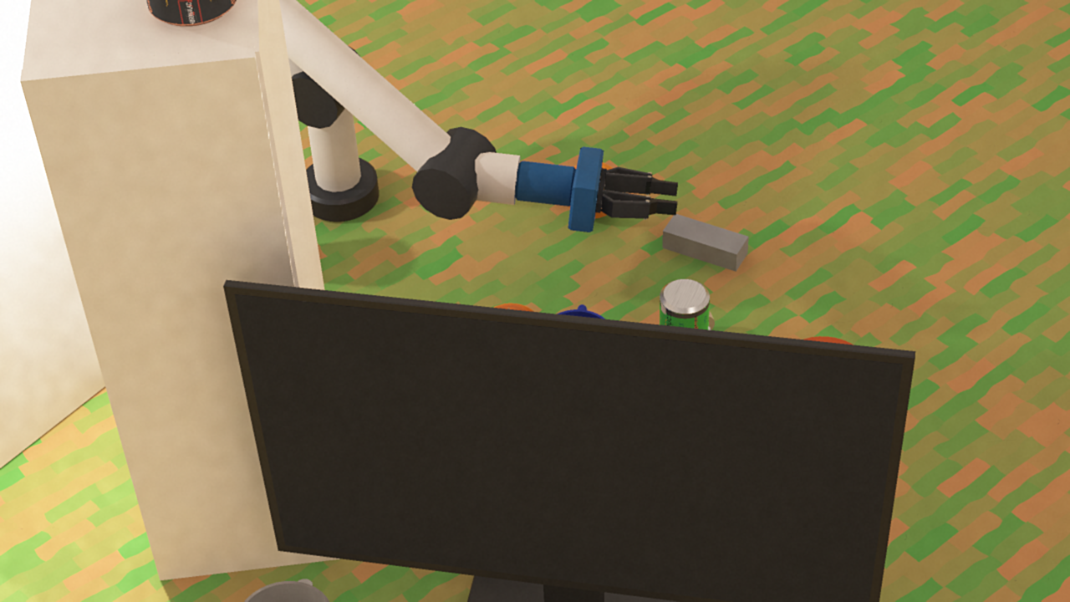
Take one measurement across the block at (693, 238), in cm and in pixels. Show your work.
Actual size ≈ 10.2 cm
Edges: (664, 229), (745, 255)
Size in pixels = √((745 - 664)² + (255 - 229)²) = 85 px
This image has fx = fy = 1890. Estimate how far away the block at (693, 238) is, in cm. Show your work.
Depth = focal length · actual size / size in pixels = 1890 · 10.2 / 85 = 226.8 cm
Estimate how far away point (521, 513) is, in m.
1.728
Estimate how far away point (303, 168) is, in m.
1.992
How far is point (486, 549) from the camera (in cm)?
177.4
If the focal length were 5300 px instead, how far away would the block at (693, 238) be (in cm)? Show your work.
Depth = focal length · actual size / size in pixels = 5300 · 10.2 / 85 = 636.0 cm
